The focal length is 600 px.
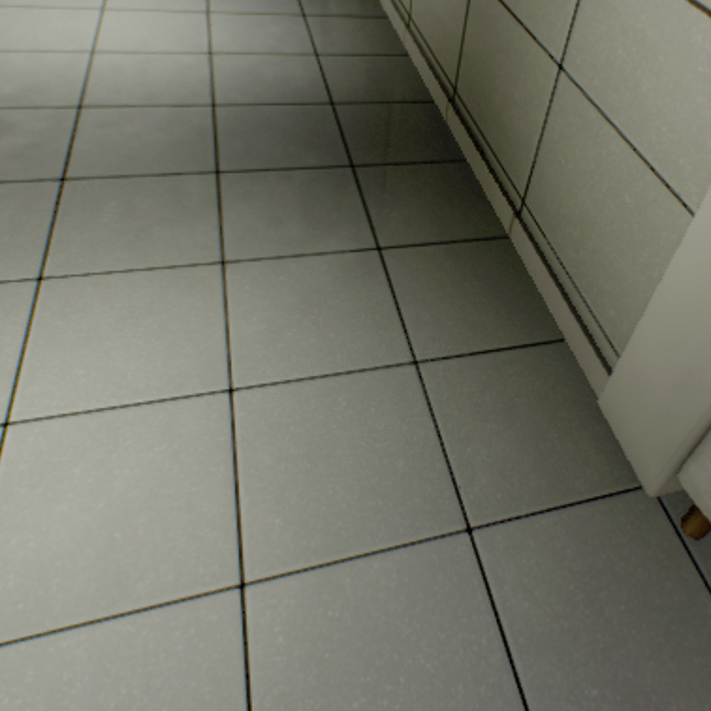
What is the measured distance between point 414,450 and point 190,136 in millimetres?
1617

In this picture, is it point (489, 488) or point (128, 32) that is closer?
point (489, 488)

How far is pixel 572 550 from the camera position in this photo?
140 cm

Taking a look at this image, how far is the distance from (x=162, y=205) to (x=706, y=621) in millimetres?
1991

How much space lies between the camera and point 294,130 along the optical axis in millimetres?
2493

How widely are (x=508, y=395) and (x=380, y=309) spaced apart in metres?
0.48

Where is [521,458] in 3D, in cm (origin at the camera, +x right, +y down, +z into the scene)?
(44, 26, 155)

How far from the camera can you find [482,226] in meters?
2.14

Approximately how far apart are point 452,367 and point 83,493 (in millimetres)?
936

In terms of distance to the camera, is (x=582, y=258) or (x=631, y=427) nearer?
(x=631, y=427)

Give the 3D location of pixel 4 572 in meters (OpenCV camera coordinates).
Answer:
(-0.68, 0.42, 1.39)

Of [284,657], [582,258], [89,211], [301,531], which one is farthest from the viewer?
[89,211]

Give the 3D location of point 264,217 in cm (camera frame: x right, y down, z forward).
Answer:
(-30, -49, 213)

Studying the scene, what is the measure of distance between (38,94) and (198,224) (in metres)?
1.08

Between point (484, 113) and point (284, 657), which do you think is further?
point (484, 113)

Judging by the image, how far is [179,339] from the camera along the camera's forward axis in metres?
1.78

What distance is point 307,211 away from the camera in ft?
7.07

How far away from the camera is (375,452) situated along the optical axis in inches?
61.3

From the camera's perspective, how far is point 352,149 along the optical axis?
2.42 m

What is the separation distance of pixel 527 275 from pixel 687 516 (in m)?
0.91

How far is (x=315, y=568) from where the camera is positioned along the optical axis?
1.38 meters

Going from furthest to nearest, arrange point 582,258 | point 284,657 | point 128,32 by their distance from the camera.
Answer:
point 128,32 → point 582,258 → point 284,657

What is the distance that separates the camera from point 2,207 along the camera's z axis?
83.1 inches
